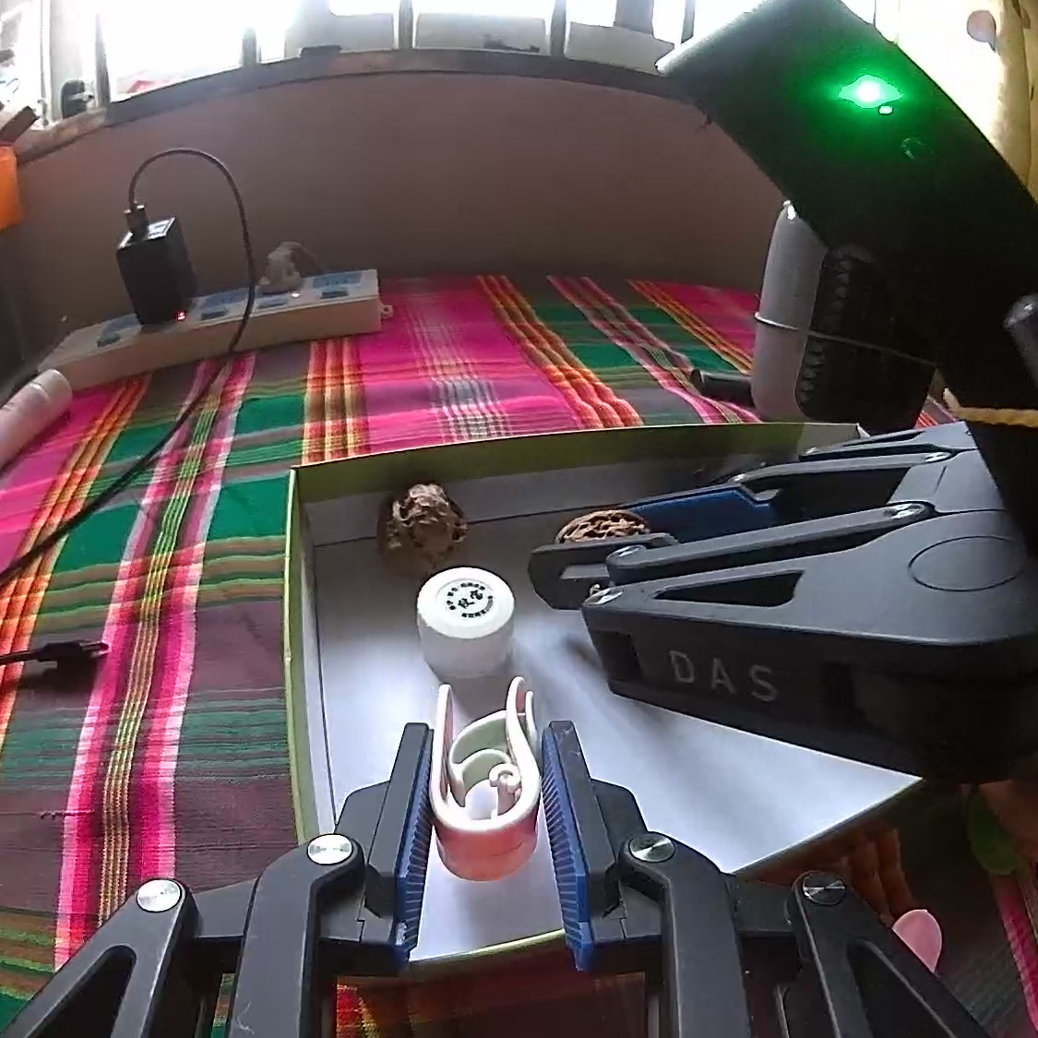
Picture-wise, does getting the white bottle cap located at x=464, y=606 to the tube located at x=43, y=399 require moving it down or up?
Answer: up
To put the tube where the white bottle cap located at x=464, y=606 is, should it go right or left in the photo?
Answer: right
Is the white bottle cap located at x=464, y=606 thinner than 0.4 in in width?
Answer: no
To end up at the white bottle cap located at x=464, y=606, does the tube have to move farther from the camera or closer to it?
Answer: closer
